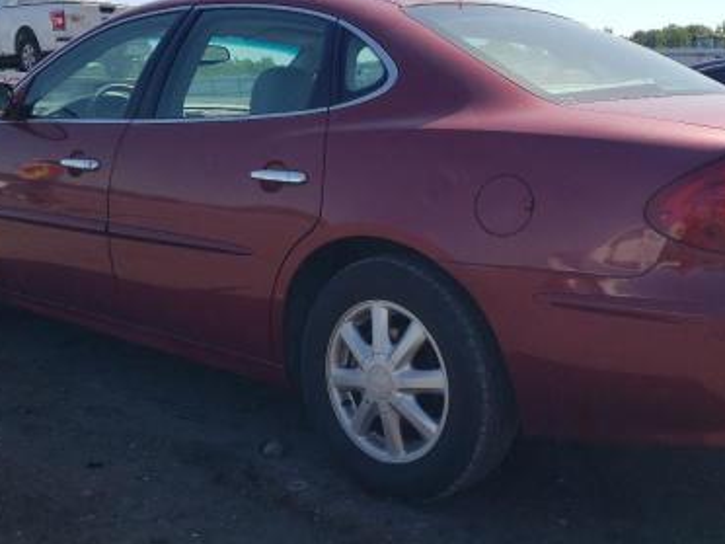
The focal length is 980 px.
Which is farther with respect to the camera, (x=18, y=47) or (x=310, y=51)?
(x=18, y=47)

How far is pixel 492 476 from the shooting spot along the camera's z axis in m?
3.35

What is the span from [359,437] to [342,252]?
23.4 inches

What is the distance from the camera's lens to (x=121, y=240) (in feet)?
12.5

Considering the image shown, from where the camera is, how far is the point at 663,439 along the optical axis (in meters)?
2.64

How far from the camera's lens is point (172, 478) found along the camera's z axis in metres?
3.38

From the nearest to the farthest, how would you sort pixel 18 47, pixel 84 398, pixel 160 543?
pixel 160 543
pixel 84 398
pixel 18 47

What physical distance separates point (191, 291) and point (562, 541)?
1.56 m

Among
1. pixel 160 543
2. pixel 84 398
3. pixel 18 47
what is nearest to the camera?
pixel 160 543

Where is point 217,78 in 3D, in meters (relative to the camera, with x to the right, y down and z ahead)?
(-0.55, -0.73, 3.68)

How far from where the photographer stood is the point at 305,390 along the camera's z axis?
3.32 metres

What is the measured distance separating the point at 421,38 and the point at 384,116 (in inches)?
12.0

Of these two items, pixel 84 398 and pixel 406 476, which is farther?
pixel 84 398

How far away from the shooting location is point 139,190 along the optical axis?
372cm

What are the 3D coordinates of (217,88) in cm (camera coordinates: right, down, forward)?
(-54, -68, 366)

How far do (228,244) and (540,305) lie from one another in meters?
1.22

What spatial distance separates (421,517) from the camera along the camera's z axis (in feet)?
10.1

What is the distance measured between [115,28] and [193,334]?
4.75 feet

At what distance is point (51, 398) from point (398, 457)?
175 cm

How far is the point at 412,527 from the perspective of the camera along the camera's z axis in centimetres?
301

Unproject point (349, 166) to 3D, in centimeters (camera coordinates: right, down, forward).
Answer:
(-4, -33, 305)

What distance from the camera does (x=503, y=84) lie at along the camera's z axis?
9.63ft
